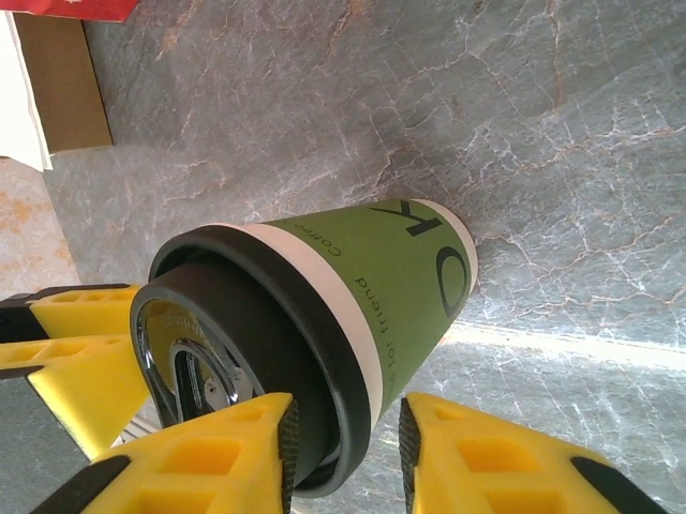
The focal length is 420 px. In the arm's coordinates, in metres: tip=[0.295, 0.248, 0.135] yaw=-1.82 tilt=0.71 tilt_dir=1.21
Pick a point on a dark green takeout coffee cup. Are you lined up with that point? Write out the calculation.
Dark green takeout coffee cup: at (323, 307)
Where the gripper would land if lowered vertically: (530, 257)
Gap right in the image ≈ -0.017 m
Gap up in the image ≈ 0.015 m, ignoring height (the point only appears below the landing spot because of the viewpoint)
Image right, in the arm's axes = (cos(yaw), sin(yaw)) = (cos(-1.82), sin(-1.82)) = (-0.247, -0.969)
Image up, in the arm's axes = (-sin(yaw), cos(yaw)) = (0.969, -0.247)
Move = gap right × image right + gap up × image up = -0.017 × (-0.247, -0.969) + 0.015 × (0.969, -0.247) = (0.019, 0.013) m
Goal = tip + move = (0.295, 0.248) + (0.019, 0.013) = (0.314, 0.261) m
Length of the move = √(0.019² + 0.013²) = 0.023 m
Lined up (within 0.02 m)? 0.023 ≥ 0.02, so no
